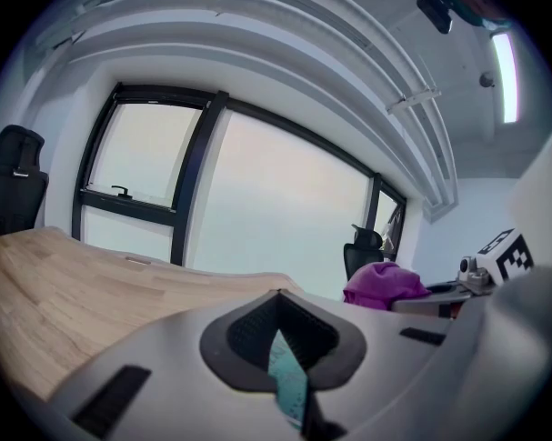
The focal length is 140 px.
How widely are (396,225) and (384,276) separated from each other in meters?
2.166

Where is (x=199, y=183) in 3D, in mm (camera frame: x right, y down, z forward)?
(-482, -239, 790)

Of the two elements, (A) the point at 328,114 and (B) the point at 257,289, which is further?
(A) the point at 328,114

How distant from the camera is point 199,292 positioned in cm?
36.2

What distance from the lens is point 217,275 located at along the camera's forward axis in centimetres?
49.8

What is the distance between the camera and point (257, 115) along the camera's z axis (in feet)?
2.788

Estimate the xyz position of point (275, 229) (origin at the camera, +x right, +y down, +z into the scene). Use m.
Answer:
(-0.007, 0.068, 1.012)

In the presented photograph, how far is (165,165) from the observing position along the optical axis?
0.703 meters

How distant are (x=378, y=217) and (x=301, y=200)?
1196 millimetres

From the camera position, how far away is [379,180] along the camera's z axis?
128.0 centimetres

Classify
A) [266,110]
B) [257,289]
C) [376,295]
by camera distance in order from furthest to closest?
[266,110], [257,289], [376,295]

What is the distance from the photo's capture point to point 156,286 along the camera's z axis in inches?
12.10

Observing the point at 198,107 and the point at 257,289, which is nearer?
the point at 257,289

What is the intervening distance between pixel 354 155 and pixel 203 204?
1349mm

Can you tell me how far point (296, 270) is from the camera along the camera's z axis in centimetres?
110.9

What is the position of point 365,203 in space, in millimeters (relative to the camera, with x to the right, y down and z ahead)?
(955, -191, 1322)

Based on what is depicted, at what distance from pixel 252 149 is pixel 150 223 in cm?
81.9

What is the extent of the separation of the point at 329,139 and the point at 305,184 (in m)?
0.449

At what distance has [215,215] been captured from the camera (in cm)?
86.5

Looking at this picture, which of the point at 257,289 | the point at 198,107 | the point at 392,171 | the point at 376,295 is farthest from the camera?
the point at 392,171

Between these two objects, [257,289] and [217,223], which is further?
[217,223]

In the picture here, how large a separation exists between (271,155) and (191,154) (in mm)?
537

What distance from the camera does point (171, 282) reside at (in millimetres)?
357
